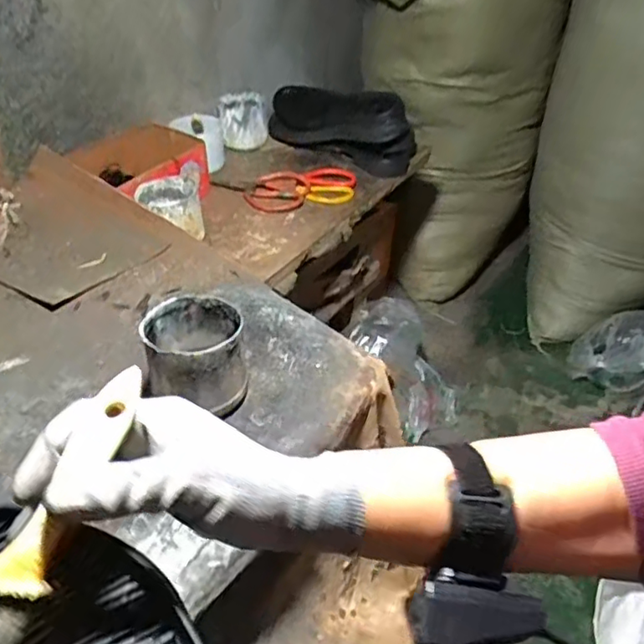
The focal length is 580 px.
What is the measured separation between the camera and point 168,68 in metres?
1.065

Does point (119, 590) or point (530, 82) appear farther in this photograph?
point (530, 82)

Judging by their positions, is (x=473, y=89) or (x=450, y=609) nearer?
(x=450, y=609)

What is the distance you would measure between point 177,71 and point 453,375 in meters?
0.904

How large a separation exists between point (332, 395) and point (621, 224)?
0.974m

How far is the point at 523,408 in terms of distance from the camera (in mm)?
1331

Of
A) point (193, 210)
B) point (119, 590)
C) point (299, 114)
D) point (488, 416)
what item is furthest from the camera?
point (488, 416)

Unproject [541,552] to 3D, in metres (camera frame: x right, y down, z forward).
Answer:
(0.120, 0.126, 0.320)

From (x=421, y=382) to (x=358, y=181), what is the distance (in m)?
0.449

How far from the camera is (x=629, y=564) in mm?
324

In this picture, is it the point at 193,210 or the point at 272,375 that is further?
the point at 193,210

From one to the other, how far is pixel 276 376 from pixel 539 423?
894 mm

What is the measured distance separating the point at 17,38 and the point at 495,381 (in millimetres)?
1182

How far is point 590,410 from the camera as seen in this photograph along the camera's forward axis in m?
1.331

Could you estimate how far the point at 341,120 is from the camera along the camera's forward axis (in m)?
1.063

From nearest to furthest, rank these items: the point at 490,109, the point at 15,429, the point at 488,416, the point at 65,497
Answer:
the point at 65,497
the point at 15,429
the point at 488,416
the point at 490,109

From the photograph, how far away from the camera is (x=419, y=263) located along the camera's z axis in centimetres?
160.9

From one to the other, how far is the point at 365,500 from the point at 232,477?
2.81 inches

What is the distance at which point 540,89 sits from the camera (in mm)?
1397

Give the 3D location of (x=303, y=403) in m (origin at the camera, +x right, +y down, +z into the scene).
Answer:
(-0.018, 0.079, 0.563)

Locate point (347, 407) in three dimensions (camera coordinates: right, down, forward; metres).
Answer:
(0.025, 0.082, 0.562)

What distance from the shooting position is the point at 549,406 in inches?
52.90

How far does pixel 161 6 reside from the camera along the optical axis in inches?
38.98
